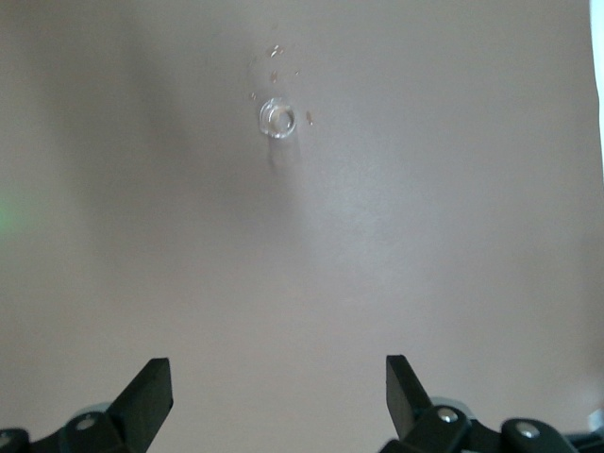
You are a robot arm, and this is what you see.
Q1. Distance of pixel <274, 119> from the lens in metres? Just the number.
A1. 0.553

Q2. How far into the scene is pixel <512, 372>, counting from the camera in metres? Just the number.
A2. 0.628

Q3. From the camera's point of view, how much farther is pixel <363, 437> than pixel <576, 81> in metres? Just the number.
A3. 0.117

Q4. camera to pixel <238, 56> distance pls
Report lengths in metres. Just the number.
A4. 0.537

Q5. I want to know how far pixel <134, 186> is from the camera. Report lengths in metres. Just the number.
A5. 0.576

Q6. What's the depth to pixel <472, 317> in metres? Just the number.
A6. 0.610

